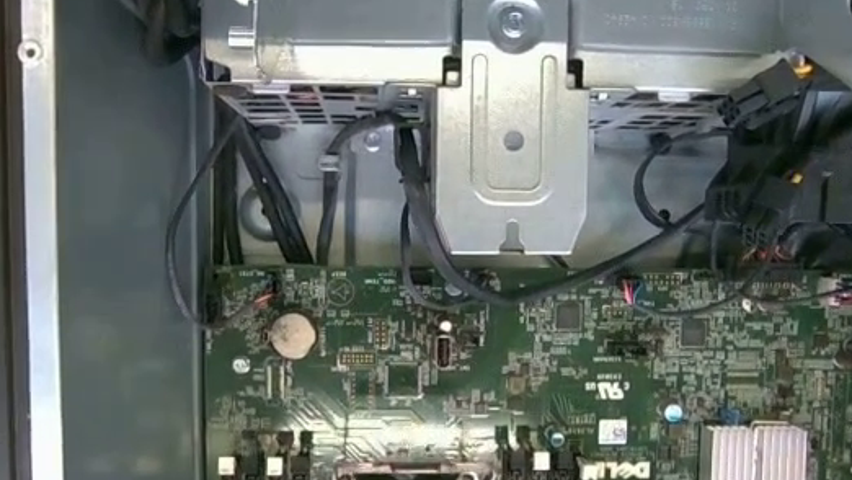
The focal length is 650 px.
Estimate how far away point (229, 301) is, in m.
0.288
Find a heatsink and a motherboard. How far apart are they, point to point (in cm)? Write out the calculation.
Heatsink: pixel (751, 466), depth ≈ 29.1 cm
Motherboard: pixel (679, 449), depth ≈ 29.9 cm
Offset in the image plane ≈ 3.0 cm
Depth offset = 29.9 - 29.1 = 0.8 cm
Straight-line distance = √(offset in the image plane² + depth offset²) = √(3.0² + 0.8²) = 3.1 cm
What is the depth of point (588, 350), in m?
0.296
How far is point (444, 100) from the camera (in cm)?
20.4
